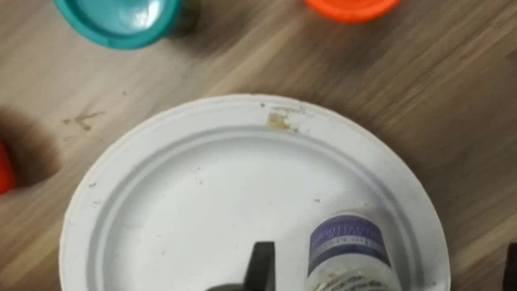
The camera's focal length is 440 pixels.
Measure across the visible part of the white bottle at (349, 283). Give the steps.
True size ≈ 4.3 cm
Edge pixels: (307, 278), (401, 290)
Size in pixels = sqrt((401 - 307)^2 + (290 - 278)^2) = 95 px
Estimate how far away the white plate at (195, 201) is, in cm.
23.5
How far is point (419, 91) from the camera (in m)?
0.227
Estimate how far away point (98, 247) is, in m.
0.243
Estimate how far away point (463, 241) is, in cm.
25.3
